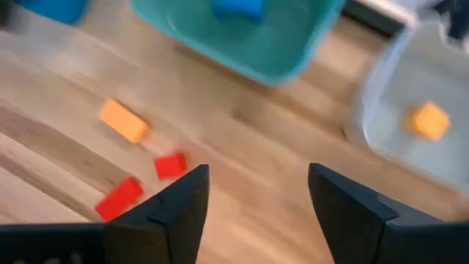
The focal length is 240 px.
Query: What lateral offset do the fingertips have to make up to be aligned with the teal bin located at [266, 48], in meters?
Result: Maybe 0.025 m right.
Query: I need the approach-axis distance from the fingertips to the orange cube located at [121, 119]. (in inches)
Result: I'd say 8.0 in.
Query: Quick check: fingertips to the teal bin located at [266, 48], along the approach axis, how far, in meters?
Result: Something like 0.236 m.
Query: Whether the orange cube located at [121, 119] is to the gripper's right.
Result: no
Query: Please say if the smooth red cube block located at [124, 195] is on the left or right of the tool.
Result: Left.
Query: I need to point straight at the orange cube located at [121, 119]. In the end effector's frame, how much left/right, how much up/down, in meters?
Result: Move the gripper 0.167 m left and 0.038 m down.
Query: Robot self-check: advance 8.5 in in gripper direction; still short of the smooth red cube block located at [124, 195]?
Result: no
